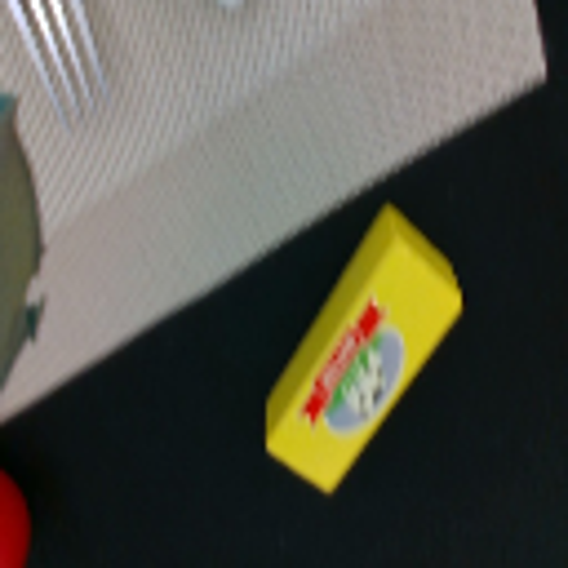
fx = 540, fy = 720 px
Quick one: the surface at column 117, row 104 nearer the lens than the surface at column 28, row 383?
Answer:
Yes.
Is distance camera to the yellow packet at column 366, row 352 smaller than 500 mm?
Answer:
Yes.
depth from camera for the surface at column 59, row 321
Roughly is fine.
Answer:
232 mm.
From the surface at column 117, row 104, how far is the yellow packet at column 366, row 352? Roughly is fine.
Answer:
117 mm.
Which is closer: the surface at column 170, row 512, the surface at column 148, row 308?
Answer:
The surface at column 148, row 308.
